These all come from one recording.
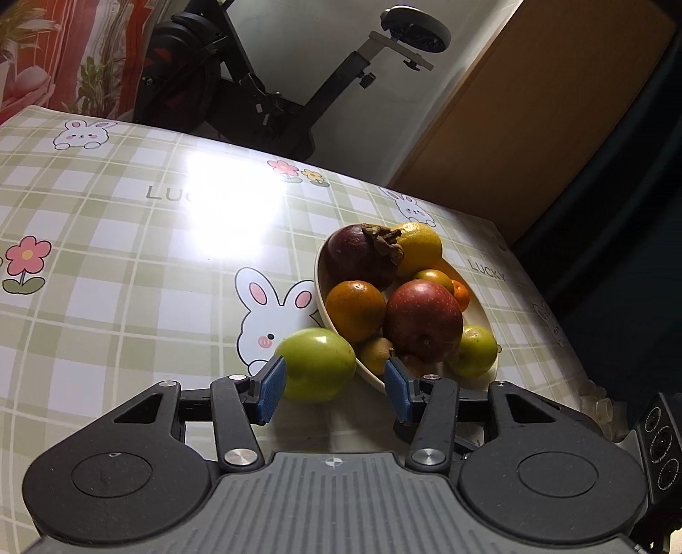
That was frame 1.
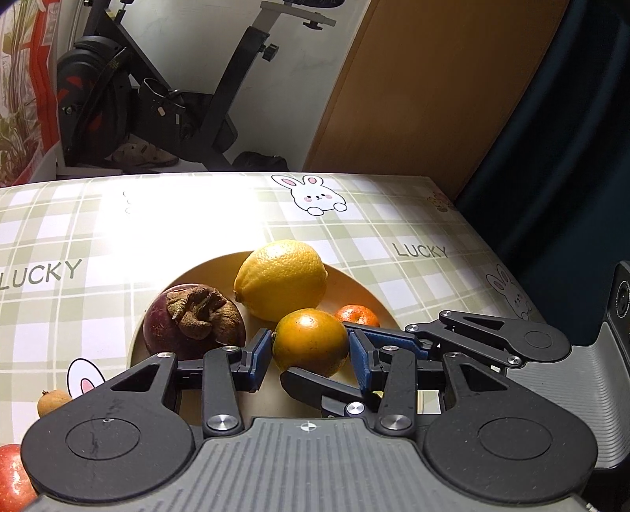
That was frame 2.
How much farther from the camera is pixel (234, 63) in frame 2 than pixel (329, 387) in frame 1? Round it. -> 0.49 metres
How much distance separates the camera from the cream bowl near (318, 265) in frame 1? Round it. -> 0.24 metres
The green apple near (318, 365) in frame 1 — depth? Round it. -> 0.15 metres
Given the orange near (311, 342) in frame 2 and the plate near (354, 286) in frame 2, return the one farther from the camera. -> The plate
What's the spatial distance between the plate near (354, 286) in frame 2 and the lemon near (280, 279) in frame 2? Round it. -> 0.07 metres
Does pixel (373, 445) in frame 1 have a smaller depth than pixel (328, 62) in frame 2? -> Yes
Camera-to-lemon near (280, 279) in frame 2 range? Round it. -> 0.19 metres
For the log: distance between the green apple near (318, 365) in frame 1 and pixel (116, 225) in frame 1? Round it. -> 0.19 metres
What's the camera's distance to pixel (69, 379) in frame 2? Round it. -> 0.14 metres
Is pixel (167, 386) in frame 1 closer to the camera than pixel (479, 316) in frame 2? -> Yes
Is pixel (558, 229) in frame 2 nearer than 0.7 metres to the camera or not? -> Yes
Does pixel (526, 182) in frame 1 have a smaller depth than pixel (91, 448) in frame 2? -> No
